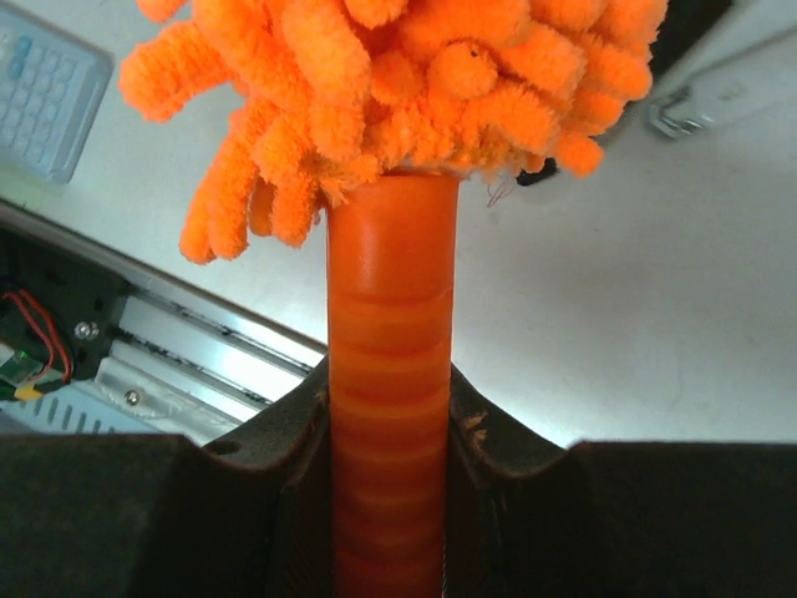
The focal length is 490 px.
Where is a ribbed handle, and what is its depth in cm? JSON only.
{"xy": [391, 239], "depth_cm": 8.0}
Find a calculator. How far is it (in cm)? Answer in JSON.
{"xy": [54, 75], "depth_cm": 28.8}
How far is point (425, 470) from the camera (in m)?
0.091
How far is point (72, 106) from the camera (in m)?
0.287
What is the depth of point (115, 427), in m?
0.310
